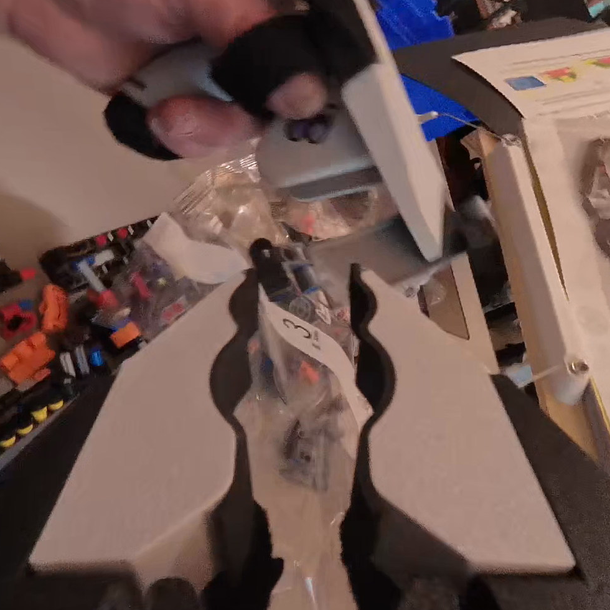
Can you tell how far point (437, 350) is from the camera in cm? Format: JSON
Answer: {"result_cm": 10.0}
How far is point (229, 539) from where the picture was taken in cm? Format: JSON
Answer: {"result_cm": 7.2}
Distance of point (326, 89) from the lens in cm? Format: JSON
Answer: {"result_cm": 17.3}
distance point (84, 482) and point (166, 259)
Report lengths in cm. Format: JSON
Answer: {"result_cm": 21.7}
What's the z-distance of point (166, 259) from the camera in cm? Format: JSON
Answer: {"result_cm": 27.7}
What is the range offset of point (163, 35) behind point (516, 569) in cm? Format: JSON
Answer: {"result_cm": 12.6}
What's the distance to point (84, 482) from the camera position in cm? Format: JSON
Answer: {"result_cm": 7.2}
